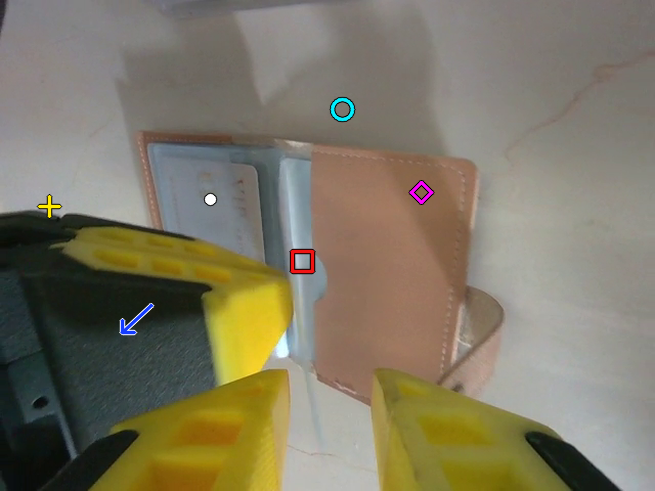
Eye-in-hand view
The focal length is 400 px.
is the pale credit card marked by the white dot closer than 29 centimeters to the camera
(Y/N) Y.
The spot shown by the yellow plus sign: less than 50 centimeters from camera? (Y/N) Y.
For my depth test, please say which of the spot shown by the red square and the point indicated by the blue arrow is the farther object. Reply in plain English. In terms of distance to the camera, between the spot shown by the red square and the point indicated by the blue arrow the larger belongs to the spot shown by the red square.
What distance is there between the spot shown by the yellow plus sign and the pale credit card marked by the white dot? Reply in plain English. The distance from the spot shown by the yellow plus sign to the pale credit card marked by the white dot is 17.7 centimeters.
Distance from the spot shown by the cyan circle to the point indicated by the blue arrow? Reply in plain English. The straight-line distance between the point indicated by the blue arrow and the spot shown by the cyan circle is 9.6 centimeters.
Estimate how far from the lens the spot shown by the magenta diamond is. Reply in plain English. The depth of the spot shown by the magenta diamond is 12.6 centimeters.
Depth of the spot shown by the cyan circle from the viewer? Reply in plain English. Relative to the camera, the spot shown by the cyan circle sits at a depth of 13.7 centimeters.
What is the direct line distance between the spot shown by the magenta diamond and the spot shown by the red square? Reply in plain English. The distance separating the spot shown by the magenta diamond and the spot shown by the red square is roughly 5.7 centimeters.
